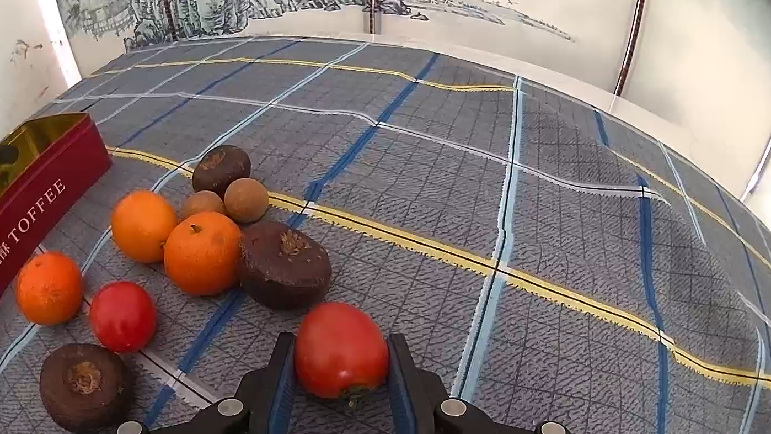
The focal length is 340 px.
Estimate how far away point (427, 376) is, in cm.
9.2
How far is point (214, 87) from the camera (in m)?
0.320
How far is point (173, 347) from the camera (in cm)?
13.0
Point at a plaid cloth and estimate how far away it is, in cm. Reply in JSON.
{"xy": [503, 189], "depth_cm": 19.2}
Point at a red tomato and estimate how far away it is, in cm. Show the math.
Pixel: (341, 350)
Edge pixels: (294, 350), (387, 350)
Apparent size = 387 - 294 = 93 px
True size ≈ 3.0 cm
Distance from the camera = focal length · true size / apparent size = 340 · 3.0 / 93 = 11.0 cm
